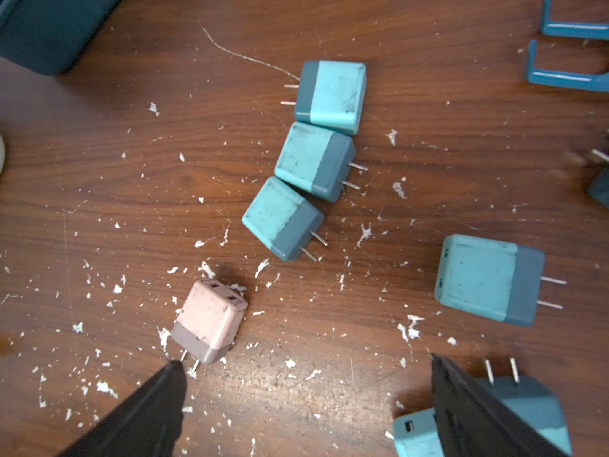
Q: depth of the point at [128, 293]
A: approximately 23.8 centimeters
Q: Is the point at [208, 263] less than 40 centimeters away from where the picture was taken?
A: yes
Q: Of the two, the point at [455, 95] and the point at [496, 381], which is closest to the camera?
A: the point at [496, 381]
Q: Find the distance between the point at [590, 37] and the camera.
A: approximately 16.6 centimeters
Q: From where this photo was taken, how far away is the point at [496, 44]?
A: approximately 18.3 centimeters
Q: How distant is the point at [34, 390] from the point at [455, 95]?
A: approximately 46.5 centimeters
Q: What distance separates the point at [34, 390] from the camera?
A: approximately 25.7 centimeters
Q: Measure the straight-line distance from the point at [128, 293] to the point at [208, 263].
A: approximately 9.1 centimeters
